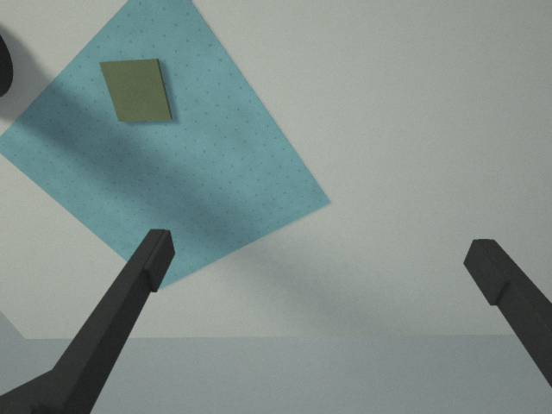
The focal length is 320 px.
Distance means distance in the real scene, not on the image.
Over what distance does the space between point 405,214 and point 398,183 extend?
39mm

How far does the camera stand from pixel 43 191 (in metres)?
0.363

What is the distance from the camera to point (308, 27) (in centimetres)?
25.2

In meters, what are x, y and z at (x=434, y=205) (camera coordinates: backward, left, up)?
(-0.327, -0.162, 0.001)

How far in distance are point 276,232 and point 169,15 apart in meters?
0.229

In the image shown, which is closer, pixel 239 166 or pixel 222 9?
pixel 222 9

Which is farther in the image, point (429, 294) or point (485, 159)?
point (429, 294)

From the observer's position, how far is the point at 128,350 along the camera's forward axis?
2174mm

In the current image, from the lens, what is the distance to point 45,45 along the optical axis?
0.277 m

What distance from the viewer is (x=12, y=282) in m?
0.456

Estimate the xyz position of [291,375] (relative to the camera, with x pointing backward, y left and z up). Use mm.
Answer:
(-2156, -102, -1139)

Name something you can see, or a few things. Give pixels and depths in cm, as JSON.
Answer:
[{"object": "tile", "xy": [137, 90], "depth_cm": 28.6}]

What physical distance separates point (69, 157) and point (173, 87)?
14.5cm

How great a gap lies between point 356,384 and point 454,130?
2272 mm

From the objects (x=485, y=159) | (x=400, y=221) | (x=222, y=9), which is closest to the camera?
(x=222, y=9)

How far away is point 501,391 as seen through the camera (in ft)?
6.660

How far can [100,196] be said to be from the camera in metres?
0.358

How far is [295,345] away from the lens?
6.467 ft
